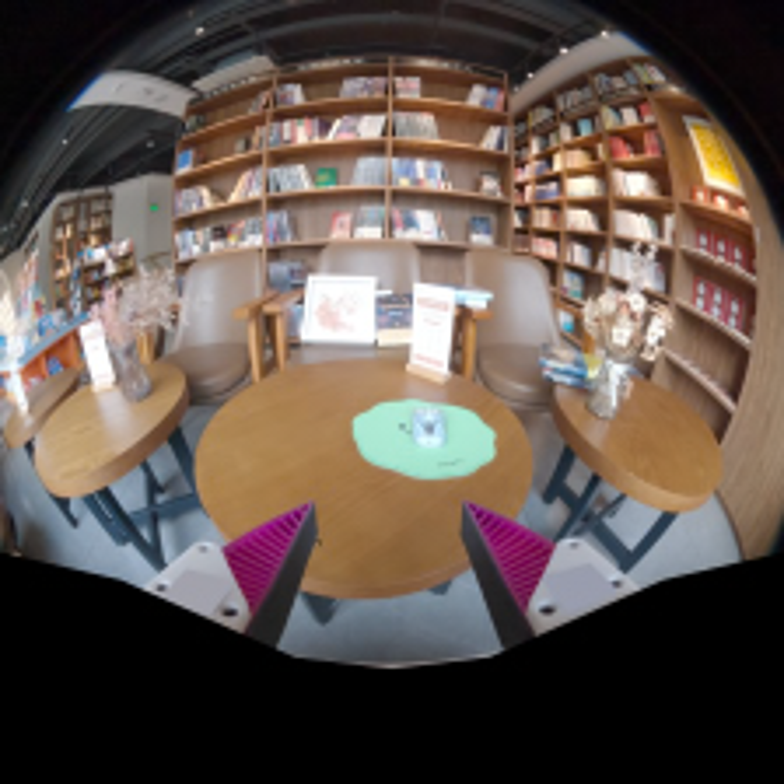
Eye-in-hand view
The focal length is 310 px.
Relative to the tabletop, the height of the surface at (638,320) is 0.25 metres.
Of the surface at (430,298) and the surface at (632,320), the surface at (632,320) is higher.
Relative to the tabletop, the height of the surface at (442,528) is 0.00 metres.
